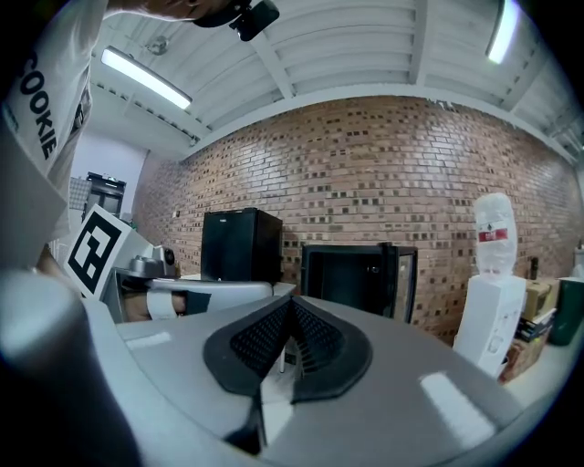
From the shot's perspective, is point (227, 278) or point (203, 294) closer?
point (203, 294)

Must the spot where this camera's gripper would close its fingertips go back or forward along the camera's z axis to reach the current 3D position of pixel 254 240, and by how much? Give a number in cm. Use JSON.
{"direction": "forward", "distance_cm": 55.8}

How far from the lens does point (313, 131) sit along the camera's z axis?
105.7 centimetres

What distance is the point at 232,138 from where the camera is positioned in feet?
4.769

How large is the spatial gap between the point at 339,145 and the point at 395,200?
590 millimetres

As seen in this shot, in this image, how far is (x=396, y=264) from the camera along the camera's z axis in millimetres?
420

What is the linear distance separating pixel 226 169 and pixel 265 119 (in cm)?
71.9

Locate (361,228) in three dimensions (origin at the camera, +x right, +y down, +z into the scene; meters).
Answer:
(0.454, -0.003, 0.850)

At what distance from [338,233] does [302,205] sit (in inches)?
13.32

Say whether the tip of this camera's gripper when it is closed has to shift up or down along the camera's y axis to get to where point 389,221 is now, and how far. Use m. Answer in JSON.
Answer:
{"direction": "up", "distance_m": 0.103}

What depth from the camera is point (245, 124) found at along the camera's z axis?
1.396 m

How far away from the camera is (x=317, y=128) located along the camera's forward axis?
1048 mm

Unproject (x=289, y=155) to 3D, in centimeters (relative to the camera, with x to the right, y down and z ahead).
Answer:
(-2.6, -63.7, 111.2)

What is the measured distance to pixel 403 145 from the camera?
0.775m

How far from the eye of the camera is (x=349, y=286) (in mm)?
779

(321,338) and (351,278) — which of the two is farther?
(351,278)

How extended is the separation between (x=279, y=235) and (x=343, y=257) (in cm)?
45.4

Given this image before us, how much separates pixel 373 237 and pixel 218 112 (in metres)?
2.490

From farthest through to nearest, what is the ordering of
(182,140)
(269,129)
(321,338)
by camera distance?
(182,140)
(269,129)
(321,338)

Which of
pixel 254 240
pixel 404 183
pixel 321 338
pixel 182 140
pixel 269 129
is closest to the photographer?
pixel 321 338

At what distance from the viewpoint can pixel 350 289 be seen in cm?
77.5

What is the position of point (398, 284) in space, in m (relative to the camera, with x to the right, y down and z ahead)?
(0.392, 0.206, 0.418)

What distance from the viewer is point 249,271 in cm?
63.8

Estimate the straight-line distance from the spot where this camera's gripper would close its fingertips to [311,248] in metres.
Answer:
0.498

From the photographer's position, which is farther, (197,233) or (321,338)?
(197,233)

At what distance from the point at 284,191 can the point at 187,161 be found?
6.657 ft

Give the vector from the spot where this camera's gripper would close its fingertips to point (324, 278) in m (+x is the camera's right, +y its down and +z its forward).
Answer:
(0.209, 0.265, 0.732)
